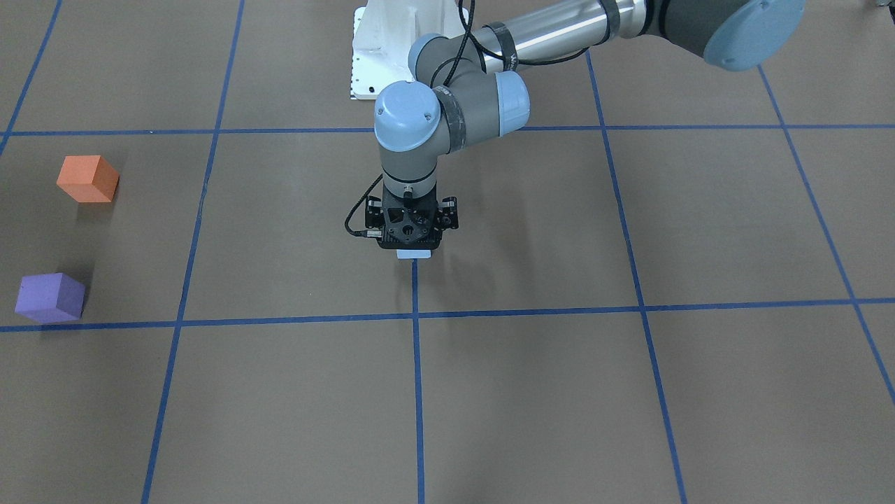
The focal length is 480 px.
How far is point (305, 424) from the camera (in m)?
0.75
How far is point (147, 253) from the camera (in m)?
0.86
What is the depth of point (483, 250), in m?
0.89
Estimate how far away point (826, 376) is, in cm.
82.2
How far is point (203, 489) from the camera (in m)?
0.71
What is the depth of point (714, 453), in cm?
76.1
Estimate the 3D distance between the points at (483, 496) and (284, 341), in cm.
40.1
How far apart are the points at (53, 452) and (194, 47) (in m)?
0.82
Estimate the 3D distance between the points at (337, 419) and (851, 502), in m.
0.81
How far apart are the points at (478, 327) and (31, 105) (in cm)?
99.6
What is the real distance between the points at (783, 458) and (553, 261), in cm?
47.5
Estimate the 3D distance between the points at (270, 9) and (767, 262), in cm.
119.3
